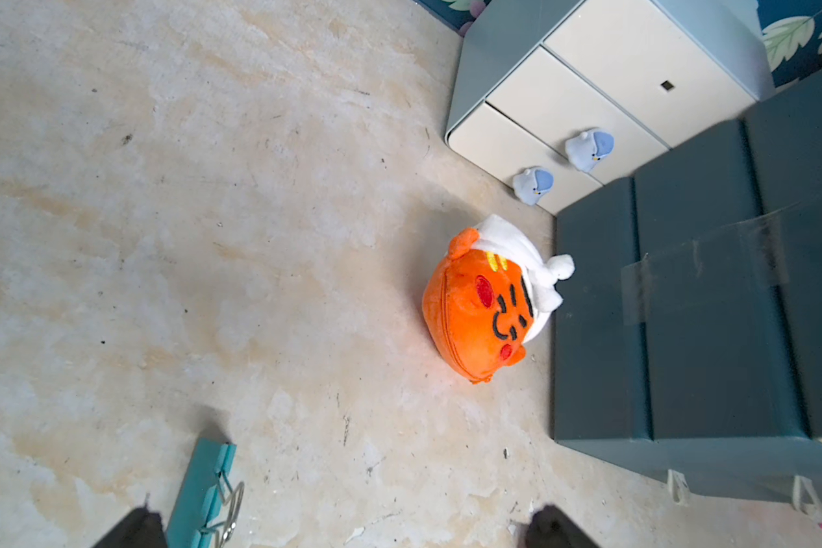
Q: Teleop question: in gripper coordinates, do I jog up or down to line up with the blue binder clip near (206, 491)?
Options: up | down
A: down
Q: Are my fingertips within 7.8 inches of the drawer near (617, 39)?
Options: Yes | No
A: No
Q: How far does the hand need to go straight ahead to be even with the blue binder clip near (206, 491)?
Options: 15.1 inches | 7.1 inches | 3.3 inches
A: 3.3 inches
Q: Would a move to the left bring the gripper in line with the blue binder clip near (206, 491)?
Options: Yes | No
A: Yes
